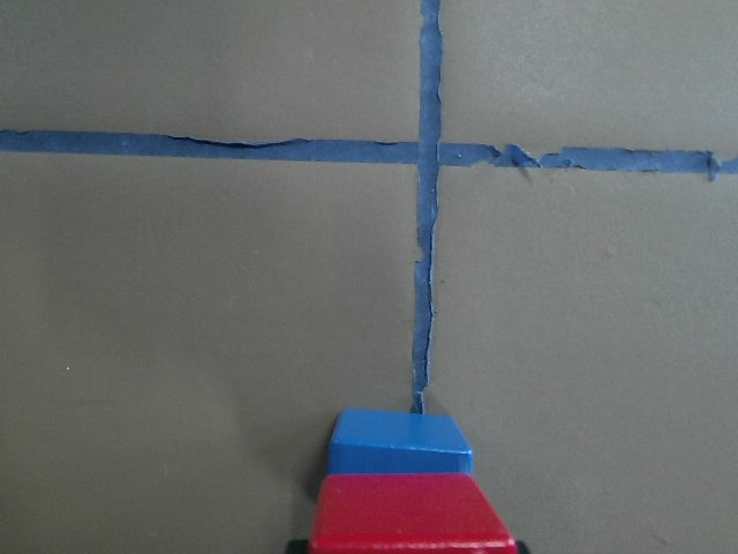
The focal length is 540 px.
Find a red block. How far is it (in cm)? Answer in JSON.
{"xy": [388, 514], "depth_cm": 14.7}
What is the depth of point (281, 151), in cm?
23.7
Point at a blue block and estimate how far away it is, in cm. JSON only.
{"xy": [373, 441], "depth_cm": 18.8}
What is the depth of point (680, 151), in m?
0.23
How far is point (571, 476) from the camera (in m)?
0.23
